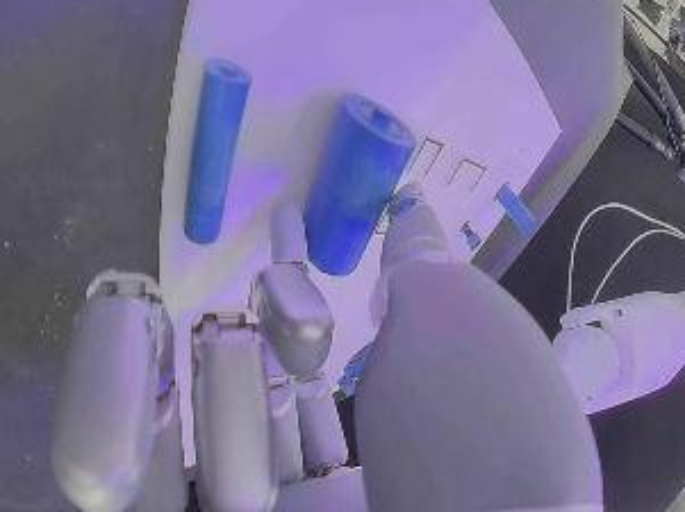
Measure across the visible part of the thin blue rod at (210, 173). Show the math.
Real size ≈ 4.8 cm
Endpoints: (199, 241), (229, 62)
Size in the image = √((229 − 199)² + (241 − 62)²) = 181 px
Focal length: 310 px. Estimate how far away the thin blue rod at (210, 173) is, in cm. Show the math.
Depth = focal length × real size ÷ size in the image = 310 × 4.8 ÷ 181 = 8.2 cm
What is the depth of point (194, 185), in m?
0.087
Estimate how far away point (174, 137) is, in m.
0.084
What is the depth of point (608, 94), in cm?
35.8
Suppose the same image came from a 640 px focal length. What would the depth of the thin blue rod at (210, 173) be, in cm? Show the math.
Depth = focal length × real size ÷ size in the image = 640 × 4.8 ÷ 181 = 17.0 cm
